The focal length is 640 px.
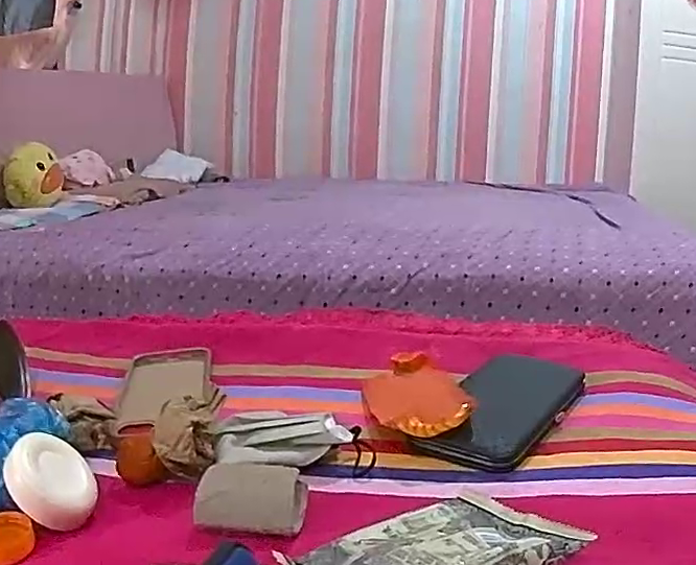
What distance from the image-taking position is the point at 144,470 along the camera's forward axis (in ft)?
1.203

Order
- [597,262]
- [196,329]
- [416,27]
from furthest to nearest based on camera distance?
[416,27], [597,262], [196,329]

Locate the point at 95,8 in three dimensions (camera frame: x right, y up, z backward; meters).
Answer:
(-1.224, 1.244, -2.621)

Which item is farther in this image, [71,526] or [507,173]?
[507,173]

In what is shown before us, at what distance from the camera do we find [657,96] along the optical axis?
2.194 meters

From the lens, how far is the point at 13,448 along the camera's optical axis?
34.0 cm

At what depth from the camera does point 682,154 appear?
2215mm

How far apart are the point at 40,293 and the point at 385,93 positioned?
211.6 cm

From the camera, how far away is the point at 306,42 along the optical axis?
10.030ft

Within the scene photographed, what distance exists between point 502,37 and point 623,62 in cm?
59.2

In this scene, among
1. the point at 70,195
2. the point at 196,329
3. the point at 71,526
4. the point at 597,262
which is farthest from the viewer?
the point at 70,195

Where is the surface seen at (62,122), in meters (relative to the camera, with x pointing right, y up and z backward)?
(-1.172, 0.642, -2.351)

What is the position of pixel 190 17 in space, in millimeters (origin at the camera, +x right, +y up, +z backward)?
(-894, 1383, -3145)

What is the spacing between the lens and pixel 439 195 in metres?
2.128

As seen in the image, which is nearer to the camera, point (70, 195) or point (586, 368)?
point (586, 368)

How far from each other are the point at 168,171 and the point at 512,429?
2794 mm

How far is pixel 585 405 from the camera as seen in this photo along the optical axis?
1.461ft

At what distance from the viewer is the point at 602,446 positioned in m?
0.387

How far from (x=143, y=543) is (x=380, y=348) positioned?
290mm

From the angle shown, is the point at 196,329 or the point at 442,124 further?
the point at 442,124

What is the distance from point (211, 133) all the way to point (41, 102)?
1137 mm

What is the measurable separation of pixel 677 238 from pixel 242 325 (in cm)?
111.6

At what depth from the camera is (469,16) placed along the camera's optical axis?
9.388 ft
